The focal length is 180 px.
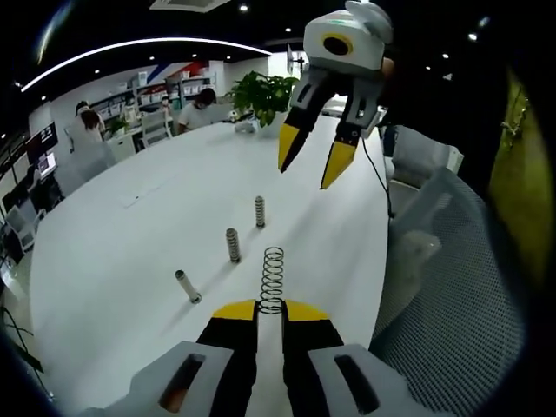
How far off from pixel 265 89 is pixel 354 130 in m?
0.67

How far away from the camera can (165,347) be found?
0.15m

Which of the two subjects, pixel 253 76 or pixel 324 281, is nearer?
pixel 324 281

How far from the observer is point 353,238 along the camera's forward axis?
0.986ft

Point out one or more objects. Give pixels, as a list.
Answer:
- shiny coiled spring (272, 274)

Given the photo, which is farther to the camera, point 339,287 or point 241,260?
point 241,260

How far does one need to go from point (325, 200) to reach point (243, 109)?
0.71 m

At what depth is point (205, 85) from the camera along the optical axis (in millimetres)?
4827

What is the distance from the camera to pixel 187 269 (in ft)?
0.81

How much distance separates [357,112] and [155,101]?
565.9cm

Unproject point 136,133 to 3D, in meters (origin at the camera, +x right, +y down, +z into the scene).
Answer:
(-2.177, -1.313, 2.103)

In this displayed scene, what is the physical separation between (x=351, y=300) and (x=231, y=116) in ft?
4.69

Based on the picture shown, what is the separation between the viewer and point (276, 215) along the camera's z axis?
1.148 feet

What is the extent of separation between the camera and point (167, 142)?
35.72 inches

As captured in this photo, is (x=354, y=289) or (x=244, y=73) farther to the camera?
(x=244, y=73)

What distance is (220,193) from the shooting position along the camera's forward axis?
0.41 meters

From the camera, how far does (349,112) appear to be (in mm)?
145

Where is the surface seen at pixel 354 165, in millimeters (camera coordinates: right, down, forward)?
(271, -171, 565)
